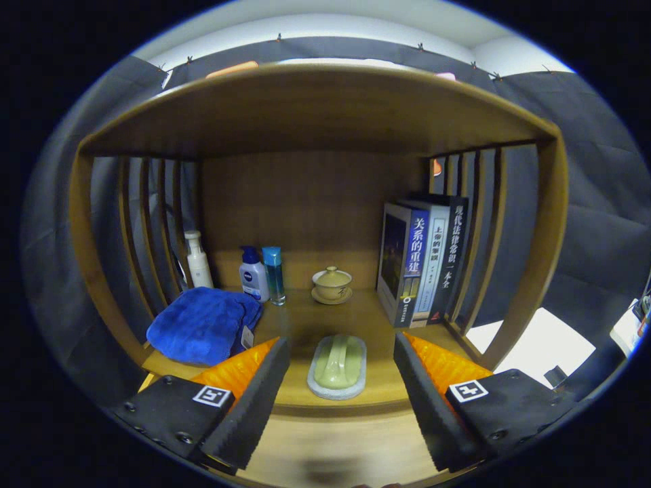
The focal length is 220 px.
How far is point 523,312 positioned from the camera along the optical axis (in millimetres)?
172

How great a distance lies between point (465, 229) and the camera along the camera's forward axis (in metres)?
0.32

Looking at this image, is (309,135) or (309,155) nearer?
(309,135)

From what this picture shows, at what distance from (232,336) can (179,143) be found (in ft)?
1.19

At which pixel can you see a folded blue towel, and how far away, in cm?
[203, 324], 30.2 cm

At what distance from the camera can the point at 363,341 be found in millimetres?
351

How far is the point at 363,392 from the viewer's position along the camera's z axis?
0.772 feet

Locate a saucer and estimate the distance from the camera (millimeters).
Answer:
(331, 302), 472 millimeters

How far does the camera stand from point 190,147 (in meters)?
0.31

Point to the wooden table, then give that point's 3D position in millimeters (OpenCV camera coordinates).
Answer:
(376, 318), at (103, 177, 425)

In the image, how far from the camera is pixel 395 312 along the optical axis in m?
0.38

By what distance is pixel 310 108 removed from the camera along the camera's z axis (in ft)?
0.67

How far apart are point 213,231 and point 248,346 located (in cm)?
35.0

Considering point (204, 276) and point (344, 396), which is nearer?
point (344, 396)

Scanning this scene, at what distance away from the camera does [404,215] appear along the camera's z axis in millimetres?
354

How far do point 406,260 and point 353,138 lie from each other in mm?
258

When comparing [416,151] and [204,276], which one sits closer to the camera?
[416,151]

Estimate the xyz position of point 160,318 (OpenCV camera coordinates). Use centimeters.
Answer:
(-29.6, 14.4, 28.9)

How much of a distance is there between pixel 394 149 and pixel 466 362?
449mm

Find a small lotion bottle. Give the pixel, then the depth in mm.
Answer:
(252, 272), 464 mm

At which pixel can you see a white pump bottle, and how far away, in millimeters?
(197, 259), 437 millimeters

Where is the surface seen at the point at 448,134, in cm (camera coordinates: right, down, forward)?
(17.1, -18.4, 24.5)
